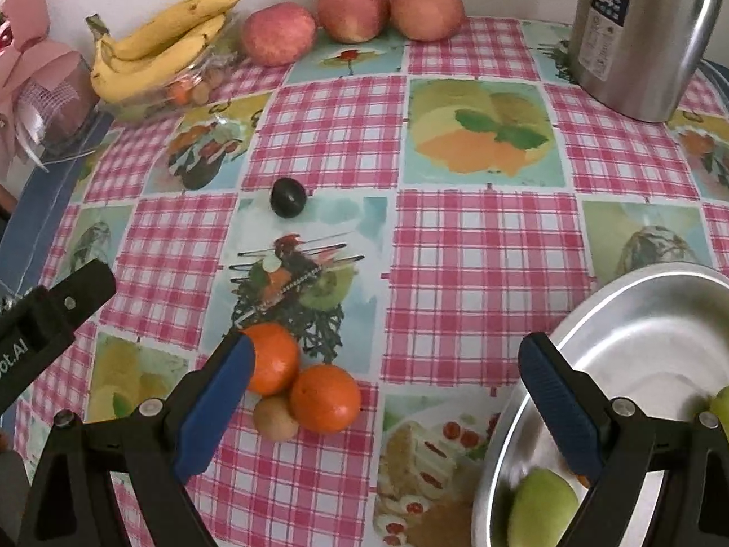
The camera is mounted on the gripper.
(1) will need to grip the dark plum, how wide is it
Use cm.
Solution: 2.5
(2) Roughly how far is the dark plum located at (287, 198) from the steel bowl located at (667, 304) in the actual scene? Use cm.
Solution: 25.1
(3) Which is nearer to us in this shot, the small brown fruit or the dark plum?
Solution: small brown fruit
